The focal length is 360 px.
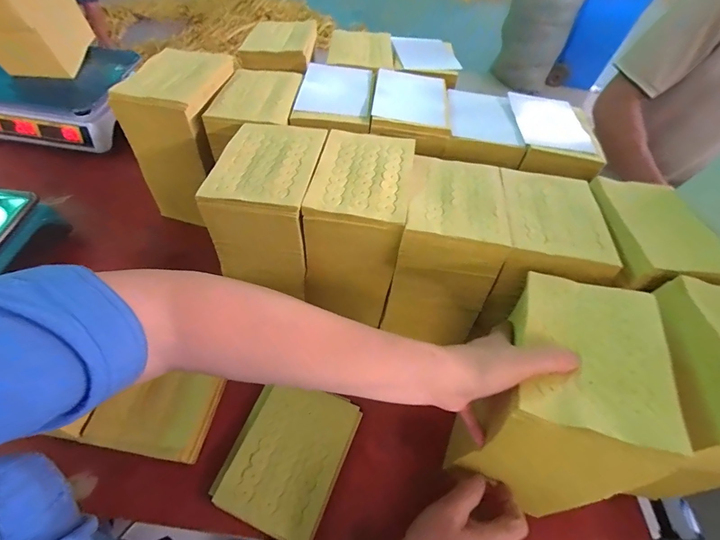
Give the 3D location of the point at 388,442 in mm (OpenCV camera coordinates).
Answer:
(38, 224, 463)

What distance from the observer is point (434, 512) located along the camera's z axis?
0.353 m

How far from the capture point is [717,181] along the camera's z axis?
1.445 ft

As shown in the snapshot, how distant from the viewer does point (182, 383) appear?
451 millimetres

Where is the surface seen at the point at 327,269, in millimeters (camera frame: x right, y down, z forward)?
(-44, -1, 478)

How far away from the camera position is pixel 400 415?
48.5 cm

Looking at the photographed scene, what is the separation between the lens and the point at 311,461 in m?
0.433

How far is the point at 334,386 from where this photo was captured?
286mm

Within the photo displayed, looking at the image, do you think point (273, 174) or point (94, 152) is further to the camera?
point (94, 152)

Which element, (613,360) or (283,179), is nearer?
(613,360)

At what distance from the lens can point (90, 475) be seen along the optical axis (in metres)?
0.413

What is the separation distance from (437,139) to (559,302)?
288 mm

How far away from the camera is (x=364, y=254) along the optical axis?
1.460 feet

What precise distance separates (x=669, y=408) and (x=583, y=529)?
0.798 feet

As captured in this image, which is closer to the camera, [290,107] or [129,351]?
[129,351]

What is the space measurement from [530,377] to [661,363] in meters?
0.111

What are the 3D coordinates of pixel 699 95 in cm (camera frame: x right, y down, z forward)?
(71.7, -36.8, 75.2)

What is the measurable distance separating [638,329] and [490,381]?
0.514ft

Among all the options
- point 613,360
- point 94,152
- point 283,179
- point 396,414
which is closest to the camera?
point 613,360

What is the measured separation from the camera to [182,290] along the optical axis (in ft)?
0.843

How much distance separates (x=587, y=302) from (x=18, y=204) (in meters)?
0.744

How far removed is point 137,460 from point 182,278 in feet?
0.996

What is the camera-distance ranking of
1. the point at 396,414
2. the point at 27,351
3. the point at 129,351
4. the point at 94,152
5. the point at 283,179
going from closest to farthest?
the point at 27,351
the point at 129,351
the point at 283,179
the point at 396,414
the point at 94,152
